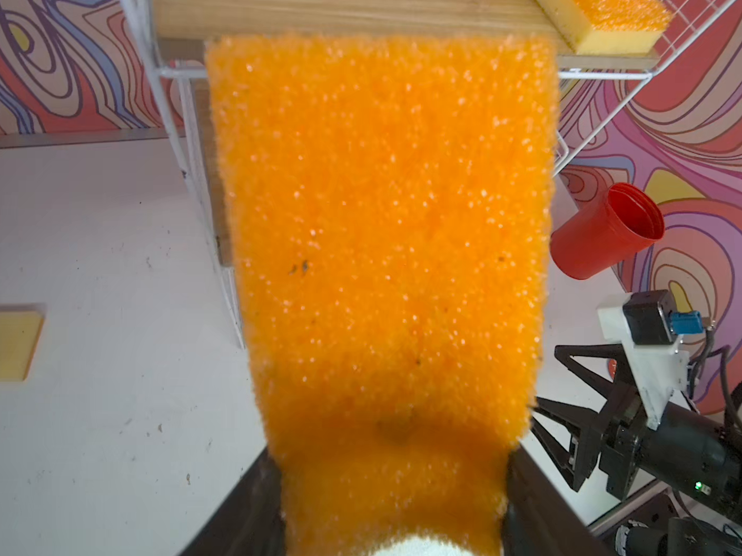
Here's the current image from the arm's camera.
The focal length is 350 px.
Query: In image coordinates, is the red cup at (615,227) located right or left of the orange sponge at (387,142)?
Result: right
Query: quick depth q: does the orange sponge at (387,142) need to go farther from the cam or closer to the cam to get to the red cup at (615,227)?
Result: farther
Query: Does the orange sponge at (387,142) measure less than 31 millimeters in width?
Result: no
